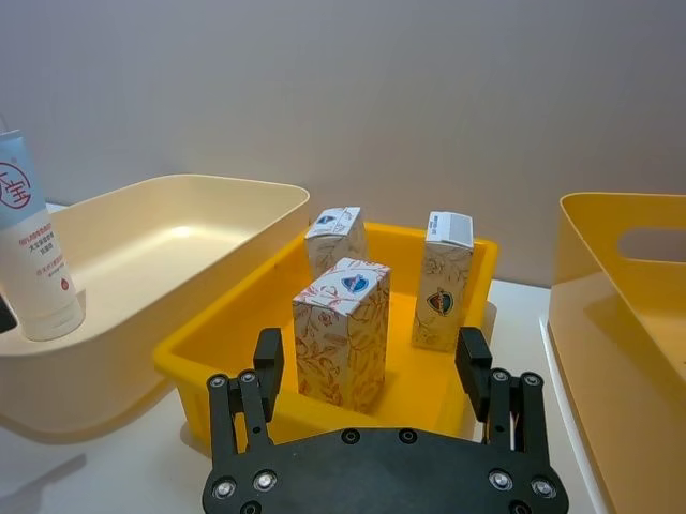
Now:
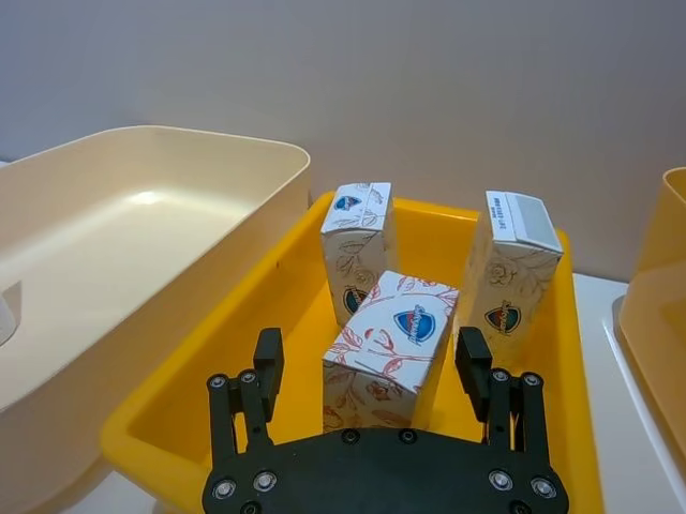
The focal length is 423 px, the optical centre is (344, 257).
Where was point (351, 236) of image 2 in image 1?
[325, 240]
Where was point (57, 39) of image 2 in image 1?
[121, 110]
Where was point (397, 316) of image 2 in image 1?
[344, 280]
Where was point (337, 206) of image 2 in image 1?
[318, 221]
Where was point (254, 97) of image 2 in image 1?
[268, 150]
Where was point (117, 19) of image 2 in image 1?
[167, 95]
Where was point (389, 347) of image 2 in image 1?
[334, 295]
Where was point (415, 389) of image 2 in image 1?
[345, 315]
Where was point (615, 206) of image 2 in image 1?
[549, 227]
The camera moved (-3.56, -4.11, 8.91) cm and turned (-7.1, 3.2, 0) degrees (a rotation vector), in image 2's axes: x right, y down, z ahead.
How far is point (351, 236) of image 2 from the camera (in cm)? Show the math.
Match in image 1: (325, 240)
Lens distortion: small
With the camera's turn undone = (325, 240) rotated by (7.1, -3.2, 0) degrees = (301, 187)
Disparity in x = 301 - 351 = -50 px
Pixels from centre = 301 - 344 = -43 px
Depth = (focal length * move right - pixels from centre * move ahead) / disparity = (423 * (-3.56) - (-43) * 8.91) / (-50) = (-1505.88 - (-383.13)) / (-50) = -1122.75 / (-50) = 22.5 cm
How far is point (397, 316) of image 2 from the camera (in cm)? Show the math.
Match in image 1: (344, 280)
Lens distortion: small
With the camera's turn undone = (344, 280) rotated by (7.1, -3.2, 0) degrees = (320, 227)
Disparity in y = 227 - 316 = -89 px
Pixels from centre = 227 - 257 = -30 px
Depth = (focal length * move down - pixels from centre * move ahead) / disparity = (423 * (-4.11) - (-30) * 8.91) / (-89) = (-1738.53 - (-267.3)) / (-89) = -1471.23 / (-89) = 16.5 cm
